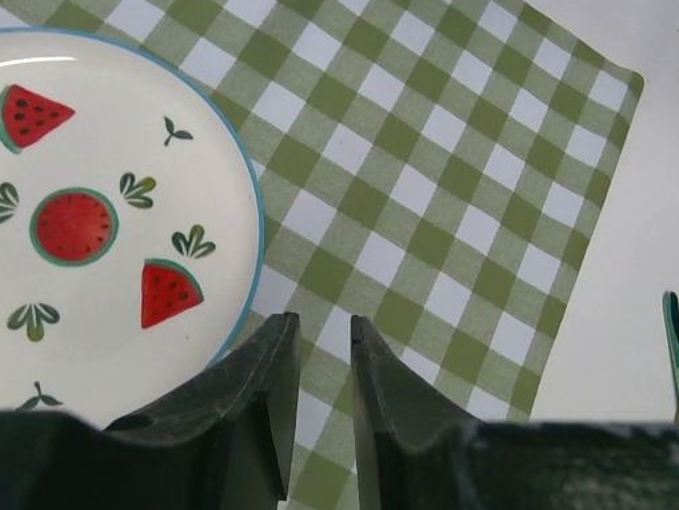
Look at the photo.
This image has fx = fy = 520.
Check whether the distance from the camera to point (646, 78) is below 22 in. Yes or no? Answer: yes
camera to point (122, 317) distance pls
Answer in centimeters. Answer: around 25.5 cm
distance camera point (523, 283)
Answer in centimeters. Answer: around 32.8 cm
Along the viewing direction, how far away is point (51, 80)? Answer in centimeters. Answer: around 27.0 cm
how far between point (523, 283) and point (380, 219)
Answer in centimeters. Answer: around 10.0 cm
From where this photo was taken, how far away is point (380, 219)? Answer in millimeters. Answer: around 312 mm
